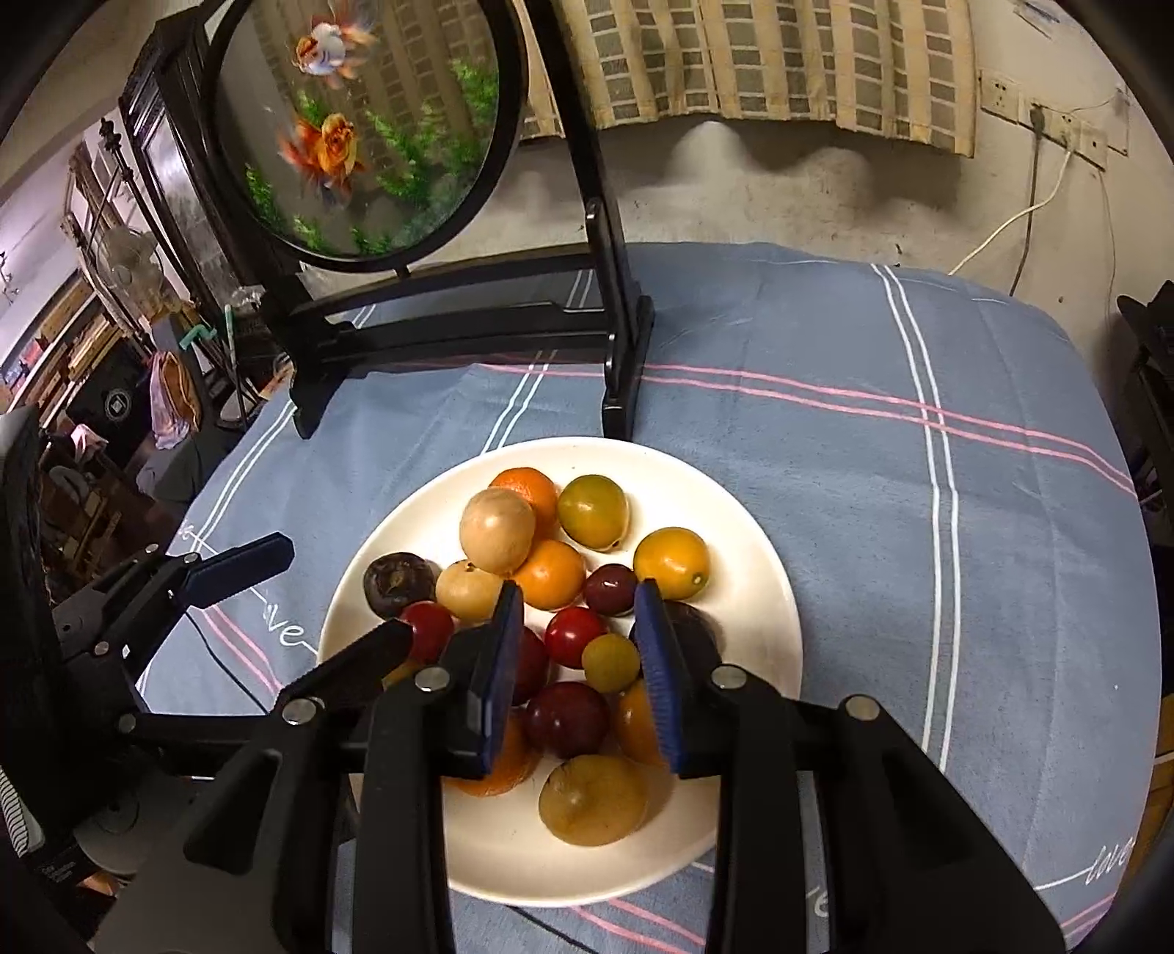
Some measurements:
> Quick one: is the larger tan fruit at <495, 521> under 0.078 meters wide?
yep
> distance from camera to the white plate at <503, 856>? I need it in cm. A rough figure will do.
About 15 centimeters.
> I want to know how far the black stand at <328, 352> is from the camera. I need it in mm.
The camera is 420 millimeters from the black stand at <328, 352>.
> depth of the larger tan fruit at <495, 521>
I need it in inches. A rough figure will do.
The depth is 8 inches.
